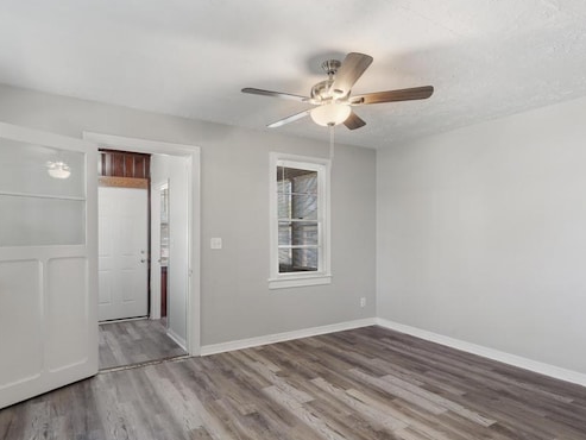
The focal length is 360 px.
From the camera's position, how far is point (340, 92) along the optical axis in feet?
7.95

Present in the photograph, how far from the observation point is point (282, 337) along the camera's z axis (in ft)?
14.2

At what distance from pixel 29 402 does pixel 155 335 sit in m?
1.87

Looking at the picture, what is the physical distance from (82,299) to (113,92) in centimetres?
181

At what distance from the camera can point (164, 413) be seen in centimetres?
253

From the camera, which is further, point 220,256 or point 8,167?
point 220,256

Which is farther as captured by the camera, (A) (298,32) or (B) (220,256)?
(B) (220,256)

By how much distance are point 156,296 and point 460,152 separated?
4462 millimetres

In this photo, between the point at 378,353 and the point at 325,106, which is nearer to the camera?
the point at 325,106

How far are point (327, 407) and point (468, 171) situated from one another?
2.98 metres

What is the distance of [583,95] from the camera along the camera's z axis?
340cm

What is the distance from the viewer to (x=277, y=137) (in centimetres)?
438

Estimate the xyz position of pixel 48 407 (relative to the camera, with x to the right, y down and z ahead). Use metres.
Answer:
(-1.82, 1.39, 2.50)

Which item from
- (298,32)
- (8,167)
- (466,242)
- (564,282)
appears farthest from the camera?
(466,242)

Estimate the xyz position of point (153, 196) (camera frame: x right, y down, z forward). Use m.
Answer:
(-2.11, -0.35, 5.30)

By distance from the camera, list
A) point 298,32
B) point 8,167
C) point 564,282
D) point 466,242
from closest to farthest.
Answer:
point 298,32
point 8,167
point 564,282
point 466,242

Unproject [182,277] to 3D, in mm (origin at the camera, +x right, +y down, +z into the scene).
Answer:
(-1296, 674, 4101)

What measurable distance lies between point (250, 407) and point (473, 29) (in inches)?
114

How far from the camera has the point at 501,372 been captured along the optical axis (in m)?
3.58

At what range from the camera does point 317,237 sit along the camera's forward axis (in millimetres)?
4882

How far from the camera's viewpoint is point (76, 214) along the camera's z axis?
9.76 ft

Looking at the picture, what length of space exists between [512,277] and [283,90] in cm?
294

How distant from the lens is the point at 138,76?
2.72 m
